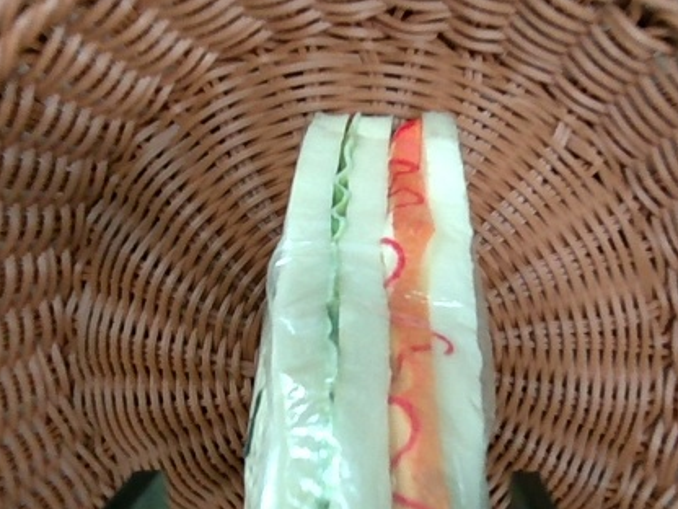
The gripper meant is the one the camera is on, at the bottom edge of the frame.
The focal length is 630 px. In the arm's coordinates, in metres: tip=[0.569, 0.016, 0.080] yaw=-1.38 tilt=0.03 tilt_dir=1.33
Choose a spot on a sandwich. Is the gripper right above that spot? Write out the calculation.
Sandwich: at (370, 423)
Where the gripper would land: (342, 486)
Gap right in the picture ≈ 0.009 m
Gap up in the picture ≈ 0.026 m
Picture right, in the arm's axes = (cos(yaw), sin(yaw)) = (cos(-1.38), sin(-1.38)) = (0.190, -0.982)
Picture up, in the arm's axes = (-sin(yaw), cos(yaw)) = (0.982, 0.190)
Move = gap right × picture right + gap up × picture up = 0.009 × (0.190, -0.982) + 0.026 × (0.982, 0.190) = (0.027, -0.004) m
Goal = tip + move = (0.569, 0.016) + (0.027, -0.004) = (0.596, 0.012) m
Distance to move = √(0.027² + (-0.004)²) = 0.027 m
Lined up (within 0.02 m)? 0.027 ≥ 0.02, so no
